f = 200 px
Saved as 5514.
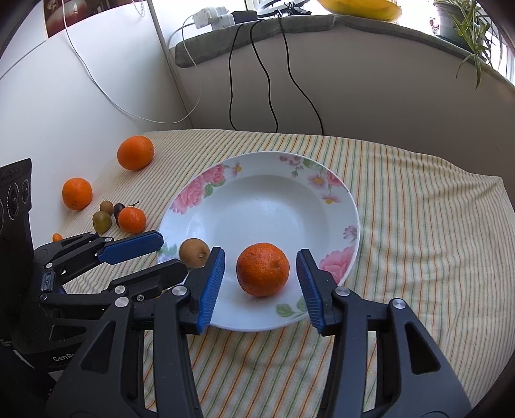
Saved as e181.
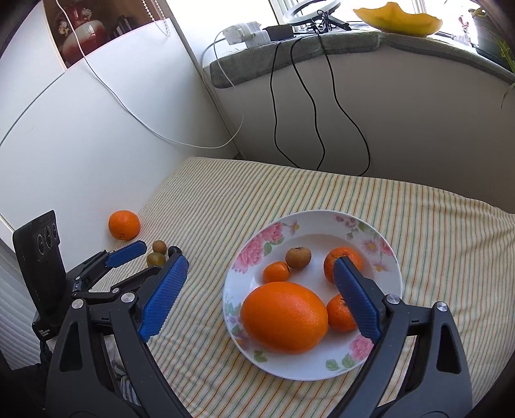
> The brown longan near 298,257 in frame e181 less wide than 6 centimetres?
Yes
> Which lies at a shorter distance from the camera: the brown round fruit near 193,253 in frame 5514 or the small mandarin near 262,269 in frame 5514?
The small mandarin
